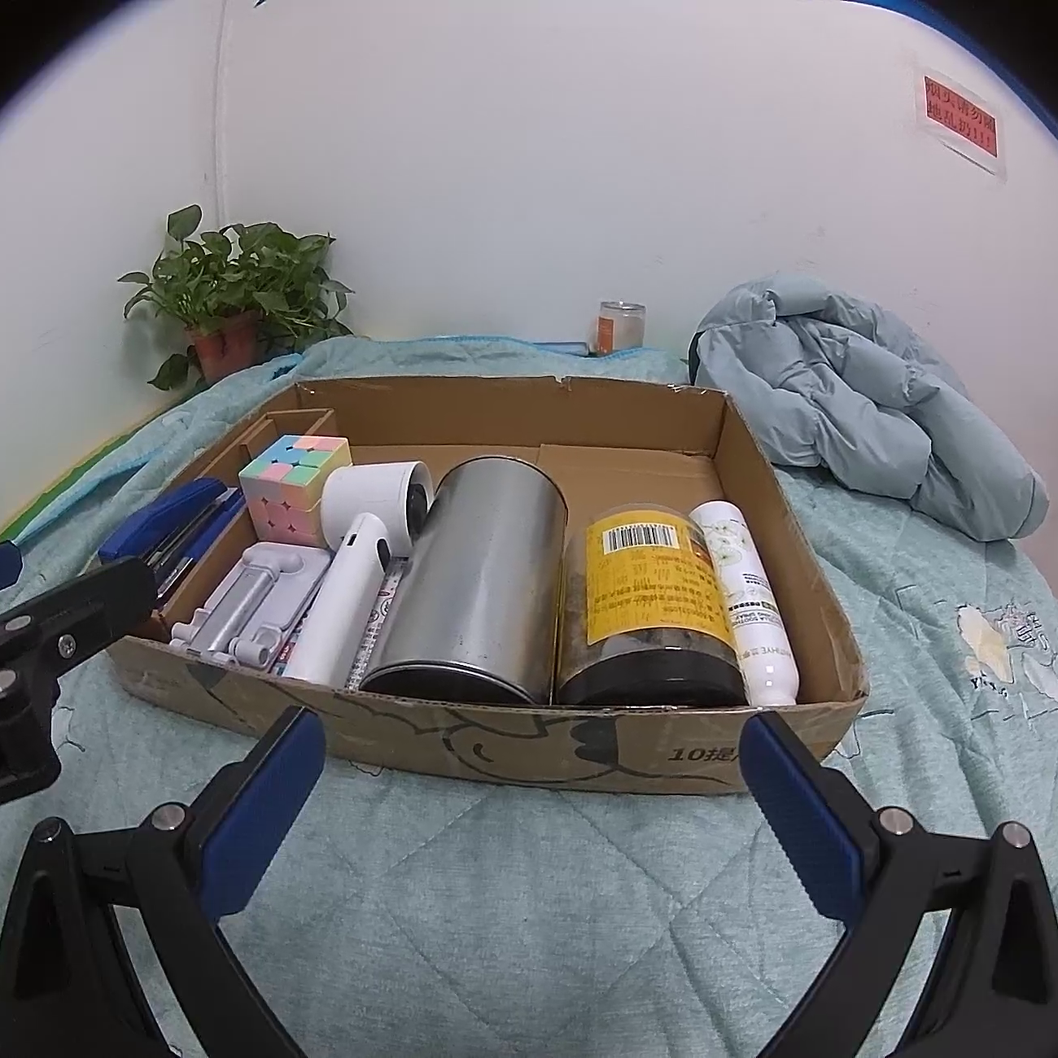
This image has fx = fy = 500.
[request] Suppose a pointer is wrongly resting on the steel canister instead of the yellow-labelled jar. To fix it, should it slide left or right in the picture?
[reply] right
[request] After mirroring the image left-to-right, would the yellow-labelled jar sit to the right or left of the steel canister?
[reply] left
